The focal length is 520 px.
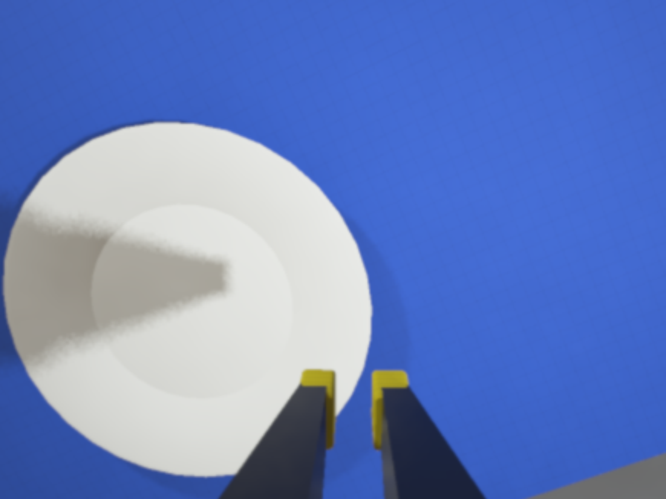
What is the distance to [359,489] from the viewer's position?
344 mm

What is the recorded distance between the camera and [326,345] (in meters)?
0.306

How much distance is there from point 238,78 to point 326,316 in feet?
0.466

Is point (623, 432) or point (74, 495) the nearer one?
point (623, 432)

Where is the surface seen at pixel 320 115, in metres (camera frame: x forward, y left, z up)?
(0.284, 0.007, 0.074)

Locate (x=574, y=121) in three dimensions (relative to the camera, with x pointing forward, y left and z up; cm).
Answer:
(27.5, -12.9, 6.8)

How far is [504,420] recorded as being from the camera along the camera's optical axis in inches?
12.75

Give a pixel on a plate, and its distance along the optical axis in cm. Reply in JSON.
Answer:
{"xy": [181, 294], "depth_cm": 31.3}

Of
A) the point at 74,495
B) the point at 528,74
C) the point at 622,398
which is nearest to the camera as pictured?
the point at 528,74

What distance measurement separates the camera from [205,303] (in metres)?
0.313

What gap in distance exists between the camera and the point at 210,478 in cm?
35.0

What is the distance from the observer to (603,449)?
1.063 ft

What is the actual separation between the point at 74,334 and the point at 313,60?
0.218 metres

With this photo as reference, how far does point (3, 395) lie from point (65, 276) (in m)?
0.105

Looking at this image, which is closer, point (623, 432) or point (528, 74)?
point (528, 74)

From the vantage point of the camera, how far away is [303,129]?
0.286 meters

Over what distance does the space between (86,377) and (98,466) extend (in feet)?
0.239

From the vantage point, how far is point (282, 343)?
12.47 inches
